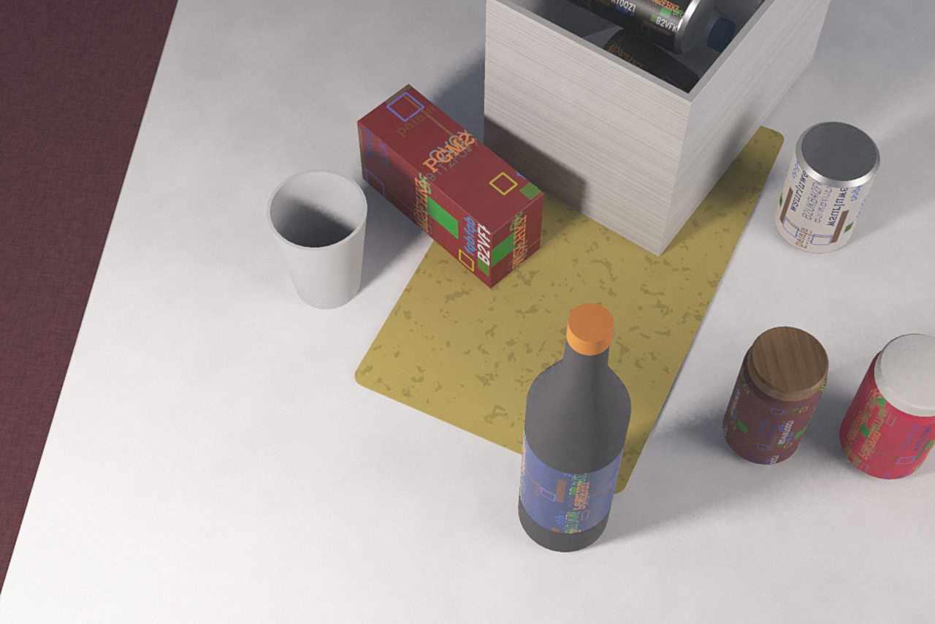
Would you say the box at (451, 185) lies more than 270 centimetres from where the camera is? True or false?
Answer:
False.
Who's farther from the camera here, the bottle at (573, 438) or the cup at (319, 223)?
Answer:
The cup.
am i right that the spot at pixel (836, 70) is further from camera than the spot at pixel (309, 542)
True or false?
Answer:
True.
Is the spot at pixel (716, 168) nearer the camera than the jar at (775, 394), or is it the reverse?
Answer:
The jar at (775, 394).
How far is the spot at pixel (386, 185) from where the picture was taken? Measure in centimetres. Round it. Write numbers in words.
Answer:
One hundred thirty-three centimetres.
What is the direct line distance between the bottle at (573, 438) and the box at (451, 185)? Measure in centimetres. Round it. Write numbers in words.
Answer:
Thirty-four centimetres.
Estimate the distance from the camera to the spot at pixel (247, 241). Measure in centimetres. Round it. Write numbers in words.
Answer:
One hundred thirty-two centimetres.
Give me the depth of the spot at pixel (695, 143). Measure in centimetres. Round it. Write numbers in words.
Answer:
One hundred twenty-one centimetres.
